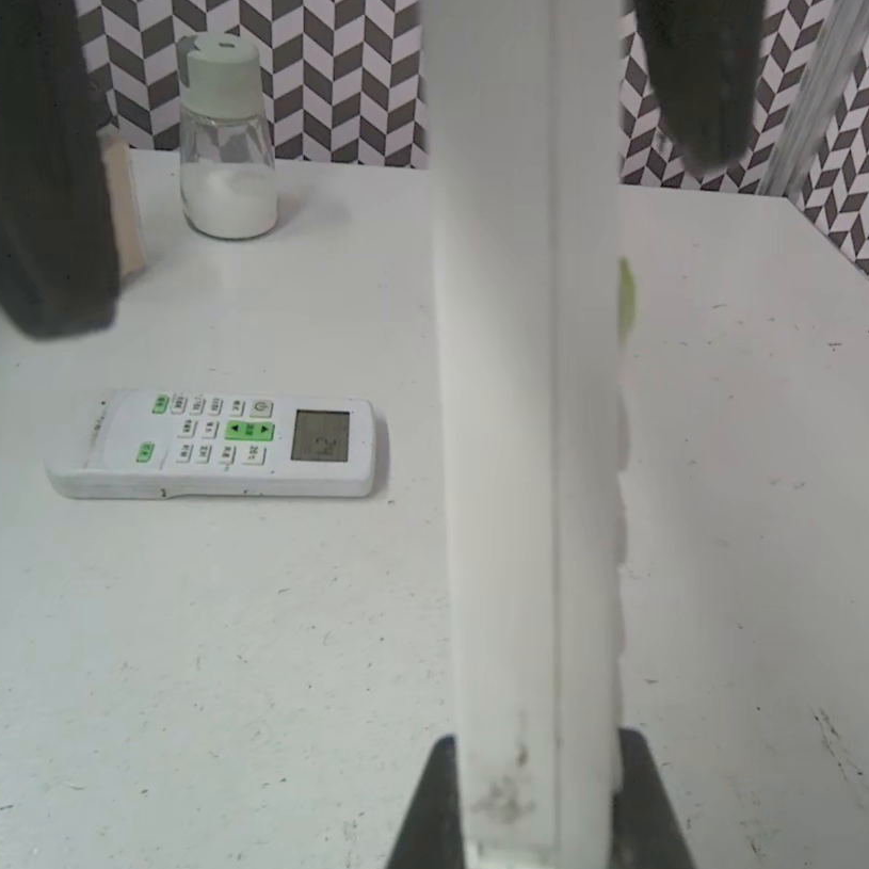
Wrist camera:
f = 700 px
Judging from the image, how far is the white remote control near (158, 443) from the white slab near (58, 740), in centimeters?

Around 13.5 cm, point to point.

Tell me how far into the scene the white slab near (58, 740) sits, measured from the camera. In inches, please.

The camera is 10.1 in from the white slab near (58, 740).

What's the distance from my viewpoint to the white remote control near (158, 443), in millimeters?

About 353 mm from the camera.

